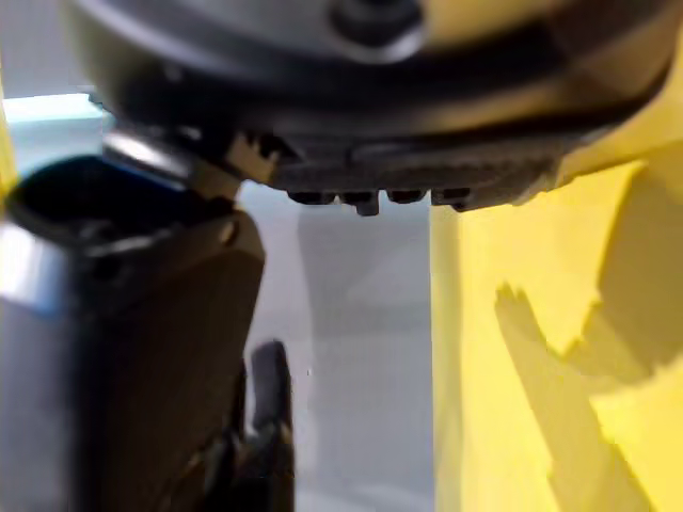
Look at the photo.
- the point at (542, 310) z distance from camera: 14 cm.
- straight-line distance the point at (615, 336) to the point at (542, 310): 4 cm.
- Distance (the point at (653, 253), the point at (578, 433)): 7 cm.
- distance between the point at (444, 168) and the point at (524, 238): 11 cm.
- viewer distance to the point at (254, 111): 5 cm.
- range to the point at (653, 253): 8 cm.
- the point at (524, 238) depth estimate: 15 cm.
